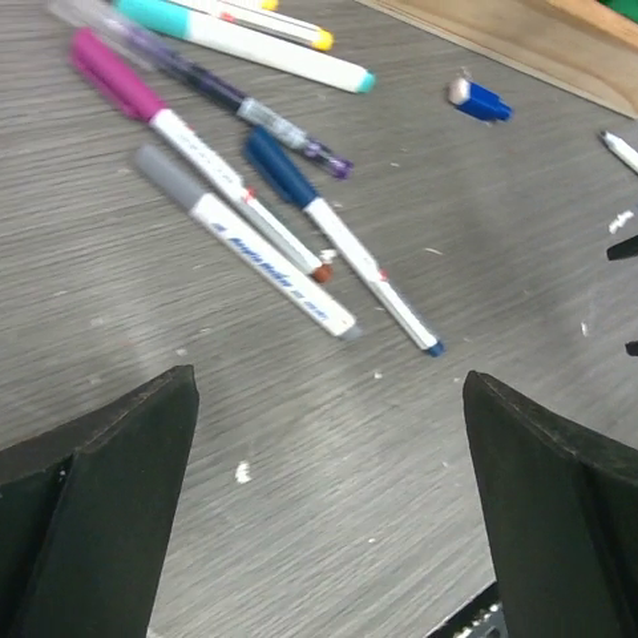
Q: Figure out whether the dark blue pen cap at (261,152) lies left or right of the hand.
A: left
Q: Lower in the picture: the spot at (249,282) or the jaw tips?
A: the jaw tips
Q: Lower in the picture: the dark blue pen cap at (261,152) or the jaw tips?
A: the jaw tips
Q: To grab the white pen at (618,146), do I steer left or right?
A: right
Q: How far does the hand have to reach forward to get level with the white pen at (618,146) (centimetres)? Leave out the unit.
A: 24.5
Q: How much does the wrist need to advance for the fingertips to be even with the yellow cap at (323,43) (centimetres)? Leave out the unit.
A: 18.7
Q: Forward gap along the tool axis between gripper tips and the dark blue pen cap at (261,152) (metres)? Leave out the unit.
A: 0.125
